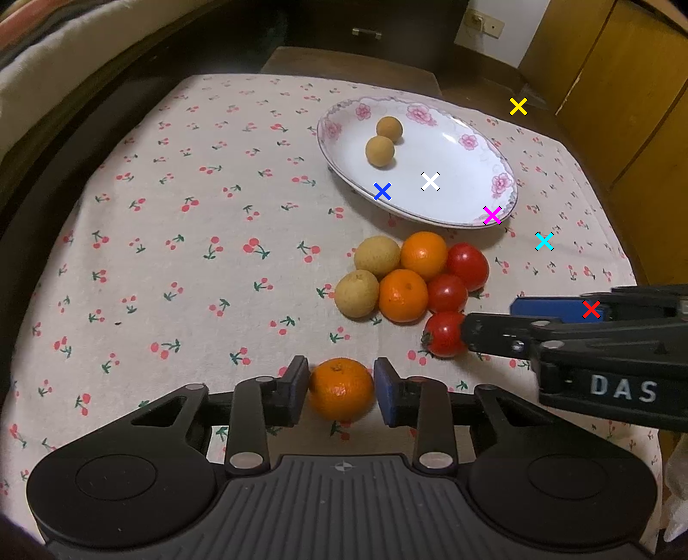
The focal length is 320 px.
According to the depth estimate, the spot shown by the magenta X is 242 mm from the camera.
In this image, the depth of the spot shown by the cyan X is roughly 279 mm.
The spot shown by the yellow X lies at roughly 1101 mm from the camera.
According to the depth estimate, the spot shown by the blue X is 259 mm from the camera.
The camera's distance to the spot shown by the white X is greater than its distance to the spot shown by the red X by 153 mm.
